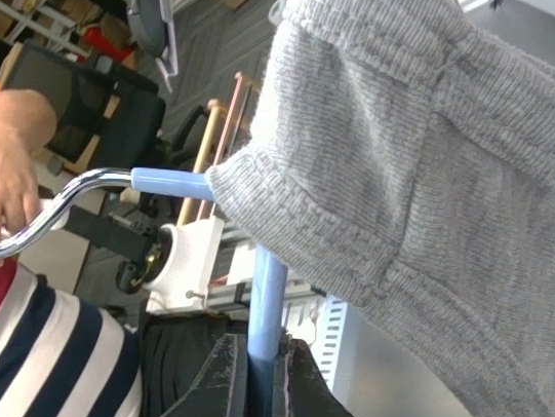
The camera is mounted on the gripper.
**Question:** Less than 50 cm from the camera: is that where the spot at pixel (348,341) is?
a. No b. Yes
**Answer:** a

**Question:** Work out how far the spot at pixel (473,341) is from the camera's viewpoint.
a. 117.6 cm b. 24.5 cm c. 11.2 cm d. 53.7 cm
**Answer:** c

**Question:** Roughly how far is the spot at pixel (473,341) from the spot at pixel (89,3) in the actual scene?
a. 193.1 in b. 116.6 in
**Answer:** a

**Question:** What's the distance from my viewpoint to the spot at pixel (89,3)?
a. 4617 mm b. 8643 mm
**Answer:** a

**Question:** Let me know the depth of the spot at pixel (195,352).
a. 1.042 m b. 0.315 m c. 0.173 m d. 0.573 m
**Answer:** a

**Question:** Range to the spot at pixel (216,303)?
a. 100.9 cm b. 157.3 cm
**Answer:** a

